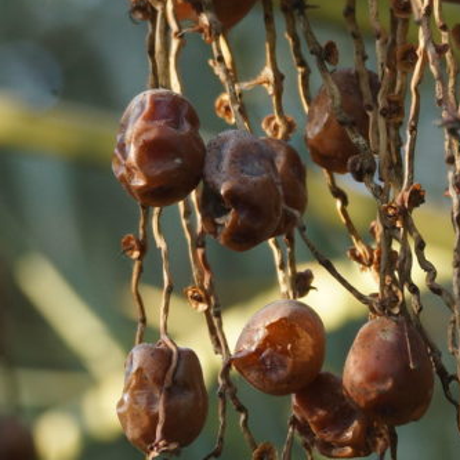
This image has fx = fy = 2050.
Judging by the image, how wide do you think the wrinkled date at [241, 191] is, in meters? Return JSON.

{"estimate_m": 0.014}

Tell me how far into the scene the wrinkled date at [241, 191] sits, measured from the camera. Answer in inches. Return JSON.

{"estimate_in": 13.9}

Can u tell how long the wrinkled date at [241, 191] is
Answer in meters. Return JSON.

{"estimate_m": 0.021}

